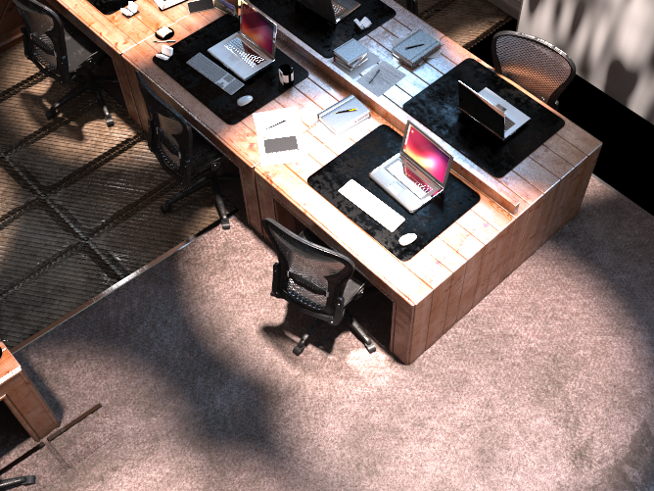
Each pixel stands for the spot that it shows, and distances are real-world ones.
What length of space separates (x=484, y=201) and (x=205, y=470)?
226 centimetres

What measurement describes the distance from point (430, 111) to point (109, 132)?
97.2 inches

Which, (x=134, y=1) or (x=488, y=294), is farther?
(x=134, y=1)

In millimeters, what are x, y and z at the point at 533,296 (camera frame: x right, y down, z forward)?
(1355, 335, 5626)

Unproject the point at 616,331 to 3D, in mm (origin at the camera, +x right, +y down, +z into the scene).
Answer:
(1858, 554, 5455)

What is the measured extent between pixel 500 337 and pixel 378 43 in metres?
2.17

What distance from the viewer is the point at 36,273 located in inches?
231

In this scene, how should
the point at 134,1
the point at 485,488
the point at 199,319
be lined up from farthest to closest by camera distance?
the point at 134,1, the point at 199,319, the point at 485,488

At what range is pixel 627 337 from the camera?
543cm

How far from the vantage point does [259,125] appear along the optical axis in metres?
5.55

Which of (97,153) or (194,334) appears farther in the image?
(97,153)

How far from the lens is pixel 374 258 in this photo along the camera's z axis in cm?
495

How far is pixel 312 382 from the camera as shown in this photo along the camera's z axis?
17.5 ft

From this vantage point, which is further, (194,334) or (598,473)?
(194,334)

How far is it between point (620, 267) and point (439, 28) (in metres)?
2.61

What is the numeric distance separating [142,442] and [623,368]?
295cm

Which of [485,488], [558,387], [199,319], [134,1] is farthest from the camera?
[134,1]

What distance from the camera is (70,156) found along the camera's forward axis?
644cm

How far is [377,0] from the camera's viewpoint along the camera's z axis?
20.4ft

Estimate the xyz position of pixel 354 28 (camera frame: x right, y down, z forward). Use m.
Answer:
(0.20, -1.51, 6.05)

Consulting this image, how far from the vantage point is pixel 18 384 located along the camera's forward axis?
15.4 ft

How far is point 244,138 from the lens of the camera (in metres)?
5.50

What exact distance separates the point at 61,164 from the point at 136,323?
150 cm
